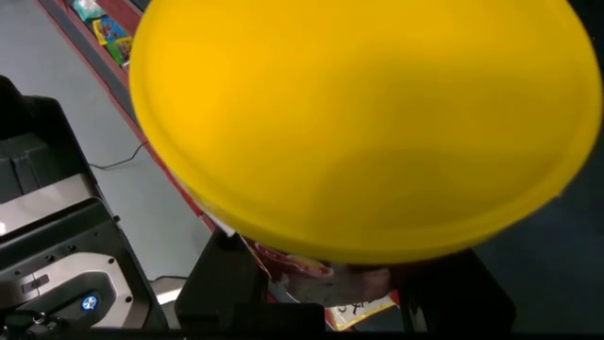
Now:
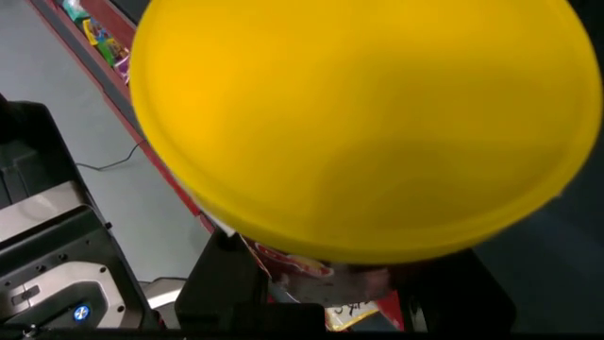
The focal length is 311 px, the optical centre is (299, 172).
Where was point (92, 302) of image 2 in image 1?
[100, 292]
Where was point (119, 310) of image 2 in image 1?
[127, 300]
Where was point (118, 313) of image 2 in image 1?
[126, 303]
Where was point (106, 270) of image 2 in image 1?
[114, 261]
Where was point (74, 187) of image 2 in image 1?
[84, 180]
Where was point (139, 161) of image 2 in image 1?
[143, 161]
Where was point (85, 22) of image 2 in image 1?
[95, 22]
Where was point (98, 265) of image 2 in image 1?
[107, 257]
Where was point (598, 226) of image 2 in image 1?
[603, 222]
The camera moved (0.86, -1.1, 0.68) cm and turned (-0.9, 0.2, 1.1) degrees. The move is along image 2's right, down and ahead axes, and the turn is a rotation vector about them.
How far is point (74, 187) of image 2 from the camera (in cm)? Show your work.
Match in image 1: (84, 180)
Lens distortion: small
Corrected for the turn = (84, 180) rotated by (0.9, -0.2, -1.1) degrees = (83, 179)
Parallax in x = 83 - 74 = 9 px, too small to triangulate
Depth: about 44.8 cm
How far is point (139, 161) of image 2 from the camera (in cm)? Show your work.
Match in image 1: (143, 161)
Lens distortion: small
Corrected for the turn = (143, 161) rotated by (0.9, -0.2, -1.1) degrees = (141, 159)
Parallax in x = 141 - 139 = 2 px, too small to triangulate
Depth: about 135.4 cm
